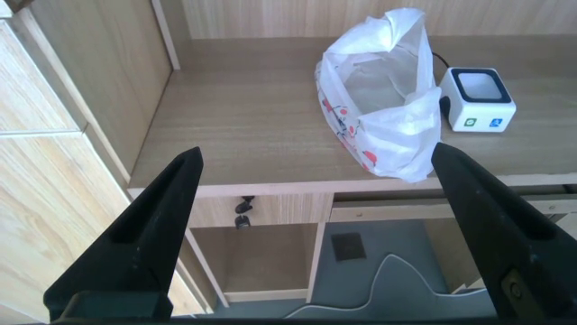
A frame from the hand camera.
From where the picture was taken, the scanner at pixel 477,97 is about 48.8cm away.
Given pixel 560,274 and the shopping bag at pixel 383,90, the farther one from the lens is the shopping bag at pixel 383,90.
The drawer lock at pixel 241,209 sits 46.8cm from the camera.
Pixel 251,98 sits 55.5cm from the camera.
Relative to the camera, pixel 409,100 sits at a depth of 35.7cm.
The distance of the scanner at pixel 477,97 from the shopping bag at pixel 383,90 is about 16.0cm.
